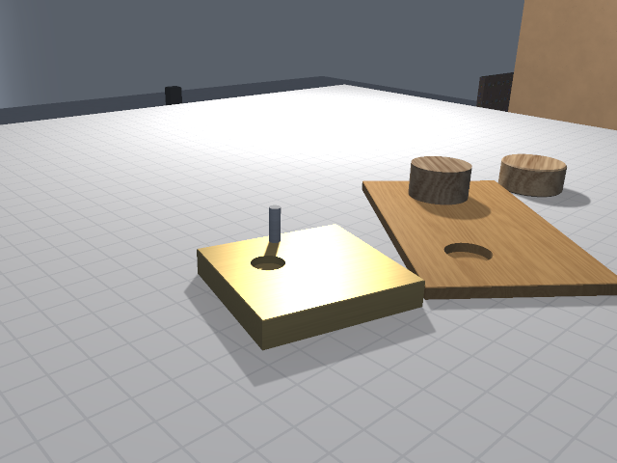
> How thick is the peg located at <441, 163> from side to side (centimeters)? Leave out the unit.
5.1
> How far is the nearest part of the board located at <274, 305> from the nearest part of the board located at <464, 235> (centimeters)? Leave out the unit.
0.7
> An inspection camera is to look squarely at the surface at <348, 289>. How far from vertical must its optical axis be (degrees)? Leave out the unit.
0
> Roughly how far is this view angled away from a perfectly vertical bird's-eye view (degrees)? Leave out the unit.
68
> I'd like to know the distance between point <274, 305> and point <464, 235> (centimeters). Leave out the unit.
18.1
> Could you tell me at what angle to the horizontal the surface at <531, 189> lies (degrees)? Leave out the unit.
90
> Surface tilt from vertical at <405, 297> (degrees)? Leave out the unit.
0
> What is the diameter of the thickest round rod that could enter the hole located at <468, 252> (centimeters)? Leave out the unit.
3.2
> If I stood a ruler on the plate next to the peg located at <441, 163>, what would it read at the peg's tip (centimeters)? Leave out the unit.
2.8
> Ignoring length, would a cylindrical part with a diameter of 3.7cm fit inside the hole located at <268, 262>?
no
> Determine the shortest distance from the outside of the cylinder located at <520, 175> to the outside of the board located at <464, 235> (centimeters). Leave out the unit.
0.7
